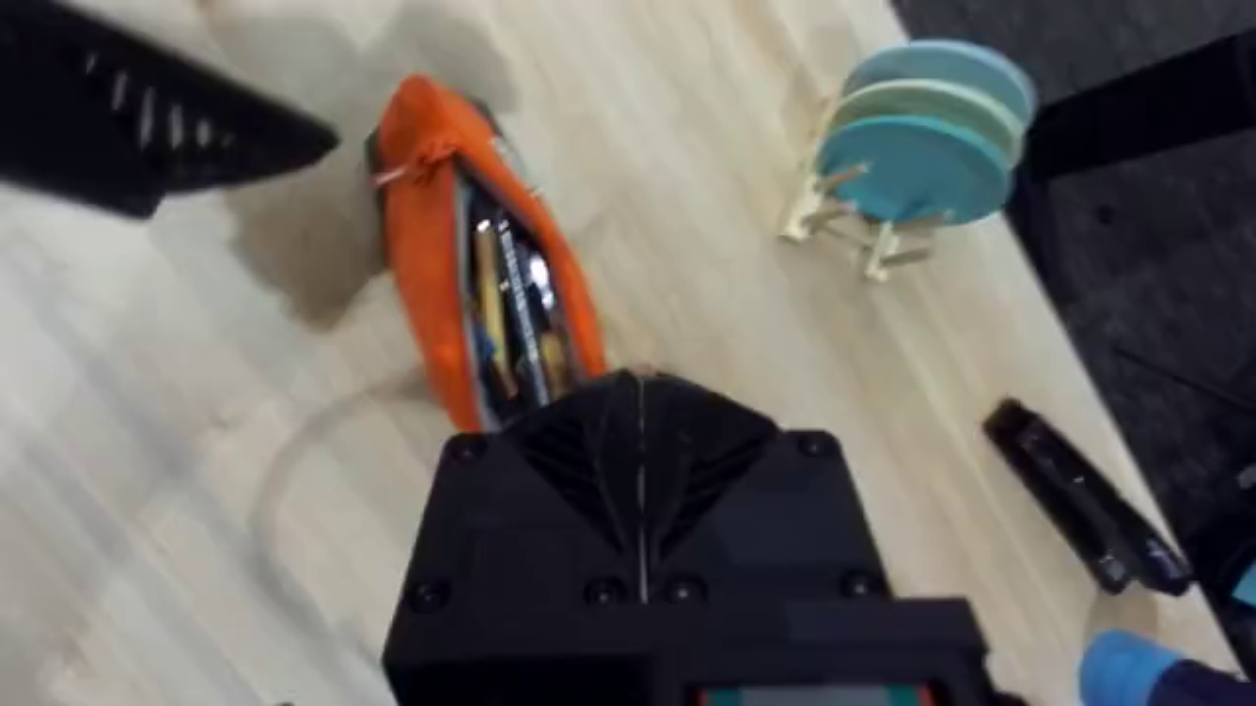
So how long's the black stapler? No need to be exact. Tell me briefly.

Around 7 inches long.

